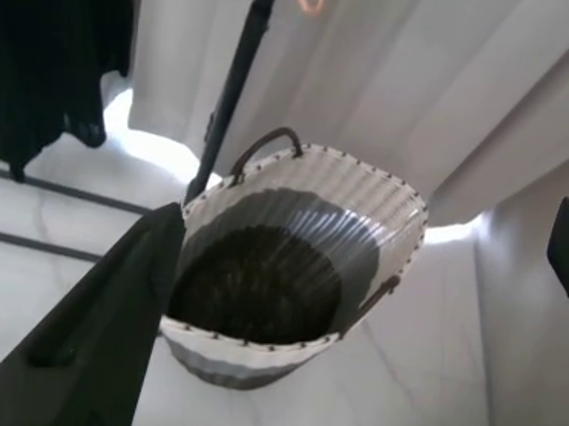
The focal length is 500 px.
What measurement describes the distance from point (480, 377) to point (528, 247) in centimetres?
38.2

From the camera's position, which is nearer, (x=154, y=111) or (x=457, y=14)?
(x=457, y=14)

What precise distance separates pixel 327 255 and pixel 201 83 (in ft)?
1.526

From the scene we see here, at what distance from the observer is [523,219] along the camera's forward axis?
1.347 metres

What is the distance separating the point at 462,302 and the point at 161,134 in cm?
93.5

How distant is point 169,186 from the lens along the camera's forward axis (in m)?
1.207

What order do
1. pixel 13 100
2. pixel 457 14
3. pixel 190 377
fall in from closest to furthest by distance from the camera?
pixel 13 100, pixel 457 14, pixel 190 377

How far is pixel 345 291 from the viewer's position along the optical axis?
1059 millimetres

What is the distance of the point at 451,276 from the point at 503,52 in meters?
0.714

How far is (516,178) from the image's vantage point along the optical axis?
1.266 meters

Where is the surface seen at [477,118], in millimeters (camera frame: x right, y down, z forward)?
(419, -204, 1040)

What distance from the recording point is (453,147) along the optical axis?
3.683 ft

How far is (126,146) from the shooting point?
1.215m

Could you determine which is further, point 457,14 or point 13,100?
point 457,14

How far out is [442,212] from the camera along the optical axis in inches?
55.90

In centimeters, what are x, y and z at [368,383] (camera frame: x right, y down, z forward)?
(20.5, 41.6, 117.3)

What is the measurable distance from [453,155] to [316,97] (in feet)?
1.196

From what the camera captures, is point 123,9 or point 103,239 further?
point 103,239

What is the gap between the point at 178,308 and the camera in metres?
1.048

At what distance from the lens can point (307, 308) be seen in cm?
116.5

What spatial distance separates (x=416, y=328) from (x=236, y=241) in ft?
1.793

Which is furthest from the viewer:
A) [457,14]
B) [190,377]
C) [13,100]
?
[190,377]

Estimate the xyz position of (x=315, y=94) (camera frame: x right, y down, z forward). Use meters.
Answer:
(0.066, -0.247, 1.037)
